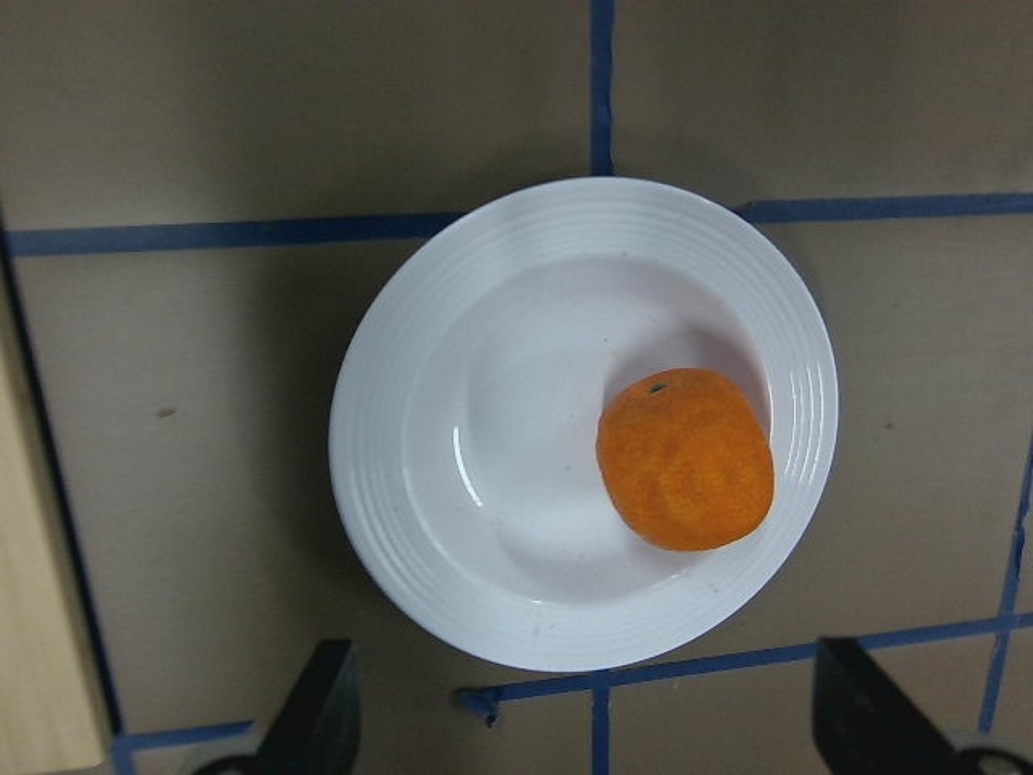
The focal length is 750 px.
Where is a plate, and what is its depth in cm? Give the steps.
Pixel: (483, 467)
Edge pixels: (330, 425), (836, 425)
Size in the image = 836 - 330 = 506 px
True size ≈ 23.7 cm
Depth = focal length · true size / size in the image = 750 · 23.7 / 506 = 35.1 cm
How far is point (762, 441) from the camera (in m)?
0.330
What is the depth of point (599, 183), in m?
0.308
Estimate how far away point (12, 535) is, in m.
0.327
